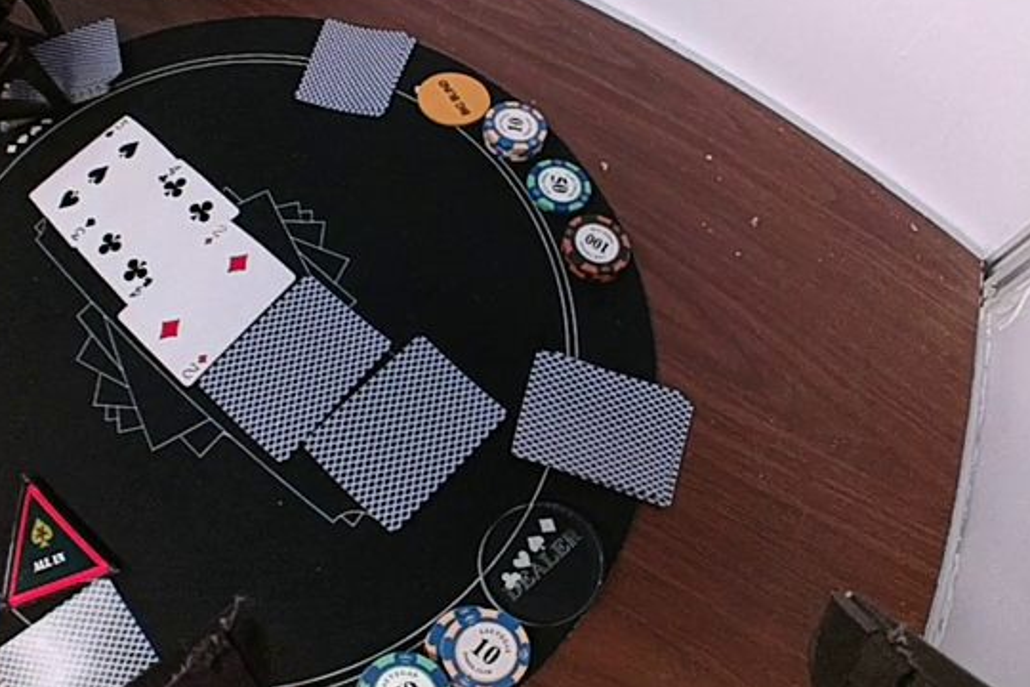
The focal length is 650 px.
[INFO] required jaw opening for the orange button at <451, 98>: 48 millimeters.
[INFO] farther of the red triangle marker at <44, 552> and the orange button at <451, 98>: The orange button.
